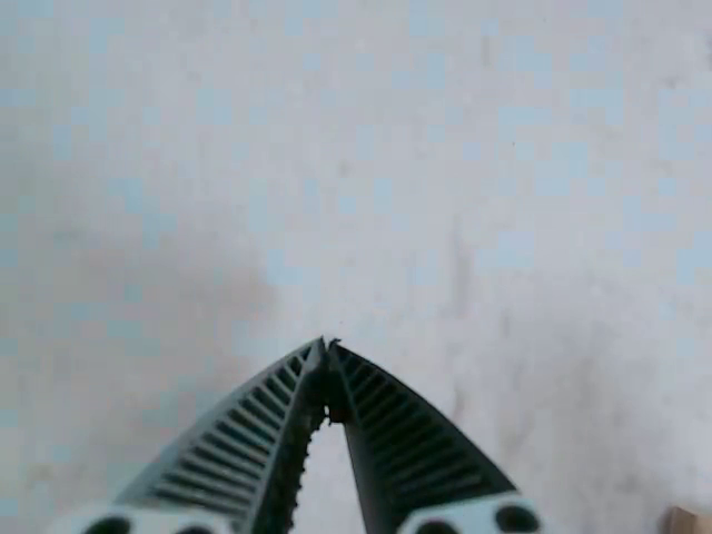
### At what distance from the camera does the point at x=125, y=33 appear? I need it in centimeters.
14.6 centimeters

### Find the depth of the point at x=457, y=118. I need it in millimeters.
165 millimeters

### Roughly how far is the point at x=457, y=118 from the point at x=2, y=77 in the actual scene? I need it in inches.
5.3 inches

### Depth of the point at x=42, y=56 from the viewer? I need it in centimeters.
14.1 centimeters

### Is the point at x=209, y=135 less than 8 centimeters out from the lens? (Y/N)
N

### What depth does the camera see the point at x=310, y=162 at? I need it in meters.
0.153 meters

